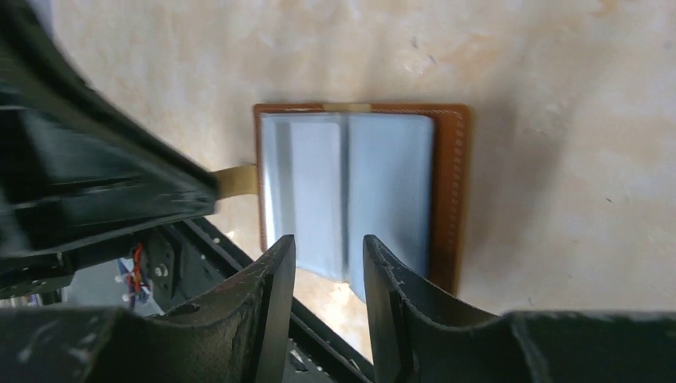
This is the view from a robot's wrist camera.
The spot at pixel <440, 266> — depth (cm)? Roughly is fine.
~16cm
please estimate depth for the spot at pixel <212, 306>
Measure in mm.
~73mm
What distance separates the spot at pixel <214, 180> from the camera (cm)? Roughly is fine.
~18cm
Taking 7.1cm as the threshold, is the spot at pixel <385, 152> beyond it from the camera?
yes
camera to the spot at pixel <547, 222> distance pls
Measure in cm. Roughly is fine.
~14cm
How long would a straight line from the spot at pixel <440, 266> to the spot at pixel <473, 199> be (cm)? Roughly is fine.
~4cm
